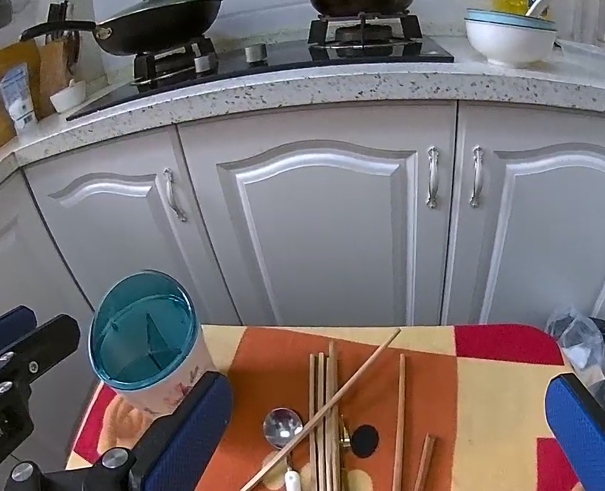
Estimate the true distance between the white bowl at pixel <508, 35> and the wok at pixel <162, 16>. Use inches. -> 25.1 in.
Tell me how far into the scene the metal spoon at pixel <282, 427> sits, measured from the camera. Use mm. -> 339 mm.
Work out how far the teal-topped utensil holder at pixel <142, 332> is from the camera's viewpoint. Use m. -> 0.375 m.
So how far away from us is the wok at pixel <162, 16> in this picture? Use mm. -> 641 mm.
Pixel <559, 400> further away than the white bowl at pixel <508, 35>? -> No.
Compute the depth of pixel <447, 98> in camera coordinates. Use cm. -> 46.5 cm.
